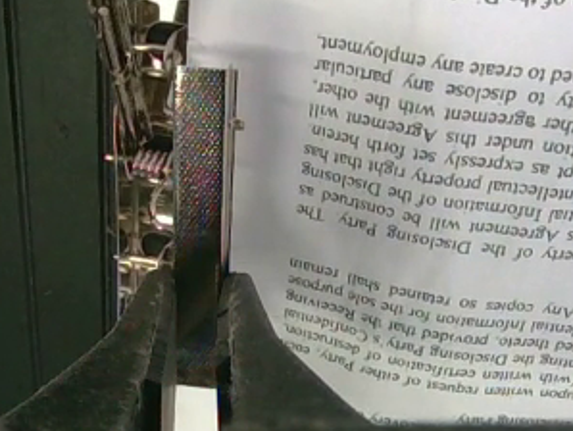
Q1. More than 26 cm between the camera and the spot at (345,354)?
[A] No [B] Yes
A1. A

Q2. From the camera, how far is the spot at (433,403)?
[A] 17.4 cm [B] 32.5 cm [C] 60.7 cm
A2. A

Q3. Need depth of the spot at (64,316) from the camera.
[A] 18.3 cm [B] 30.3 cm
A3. A

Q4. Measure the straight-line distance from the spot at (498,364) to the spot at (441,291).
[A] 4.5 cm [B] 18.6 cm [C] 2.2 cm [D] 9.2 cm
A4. C

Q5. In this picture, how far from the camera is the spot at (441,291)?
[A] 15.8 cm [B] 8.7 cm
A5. A

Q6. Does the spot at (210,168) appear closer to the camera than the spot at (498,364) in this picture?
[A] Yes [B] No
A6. A

